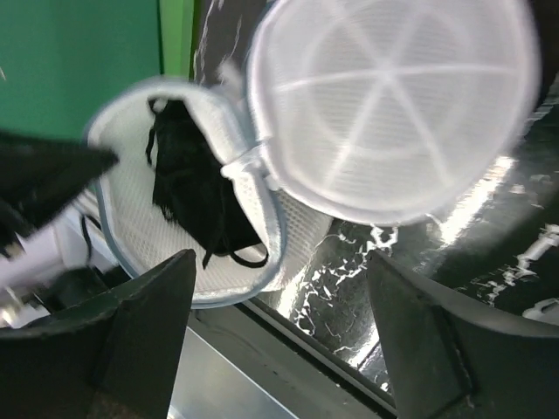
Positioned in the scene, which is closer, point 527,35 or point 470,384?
point 470,384

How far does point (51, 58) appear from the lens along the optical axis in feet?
1.231

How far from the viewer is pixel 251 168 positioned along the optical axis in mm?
193

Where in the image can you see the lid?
[393,105]

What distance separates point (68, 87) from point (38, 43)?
0.164 feet

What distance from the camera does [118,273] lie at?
47.2 cm

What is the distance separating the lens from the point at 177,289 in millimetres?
123

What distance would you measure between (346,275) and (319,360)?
143 millimetres

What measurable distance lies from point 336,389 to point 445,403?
14.85 inches

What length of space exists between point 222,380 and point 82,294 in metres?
0.274

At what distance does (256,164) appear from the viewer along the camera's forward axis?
0.633 ft

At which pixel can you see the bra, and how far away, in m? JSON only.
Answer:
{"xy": [188, 175], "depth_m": 0.278}

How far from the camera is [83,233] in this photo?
0.615 metres

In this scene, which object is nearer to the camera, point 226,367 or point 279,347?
point 279,347

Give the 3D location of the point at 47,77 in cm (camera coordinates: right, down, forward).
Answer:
(-27.2, -15.7, 39.0)

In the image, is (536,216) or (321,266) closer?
(536,216)

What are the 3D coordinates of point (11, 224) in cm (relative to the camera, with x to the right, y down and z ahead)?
(-17.7, 0.8, 22.1)

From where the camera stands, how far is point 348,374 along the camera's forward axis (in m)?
0.390

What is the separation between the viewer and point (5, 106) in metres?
0.436
